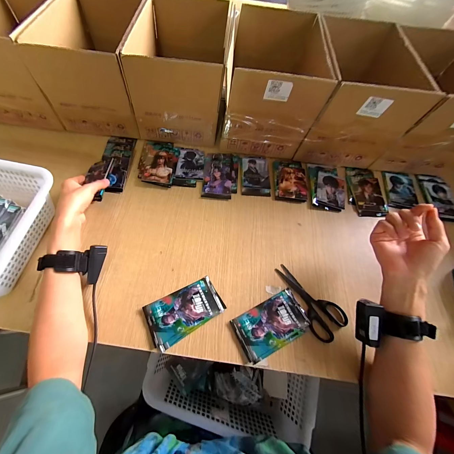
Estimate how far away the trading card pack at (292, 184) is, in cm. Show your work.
Edge pixels: (290, 161), (290, 201)
True size across the view ≈ 10.4 cm
Size in pixels = 201 − 161 = 40 px
Focal length ≈ 220 px
Distance = focal length × true size ÷ size in pixels = 220 × 10.4 ÷ 40 = 57.2 cm
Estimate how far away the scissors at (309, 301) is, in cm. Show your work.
Edge pixels: (280, 264), (343, 327)
True size across the view ≈ 17.6 cm
Size in pixels = √((343 − 280)² + (327 − 264)²) = 89 px
Distance = focal length × true size ÷ size in pixels = 220 × 17.6 ÷ 89 = 43.5 cm
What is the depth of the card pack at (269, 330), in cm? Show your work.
Edge pixels: (240, 344), (302, 307)
True size across the view ≈ 13.3 cm
Size in pixels = √((302 − 240)² + (344 − 307)²) = 72 px
Distance = focal length × true size ÷ size in pixels = 220 × 13.3 ÷ 72 = 40.6 cm
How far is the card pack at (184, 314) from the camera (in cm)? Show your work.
Edge pixels: (149, 333), (217, 292)
True size across the view ≈ 14.8 cm
Size in pixels = √((217 − 149)² + (333 − 292)²) = 79 px
Distance = focal length × true size ÷ size in pixels = 220 × 14.8 ÷ 79 = 41.2 cm
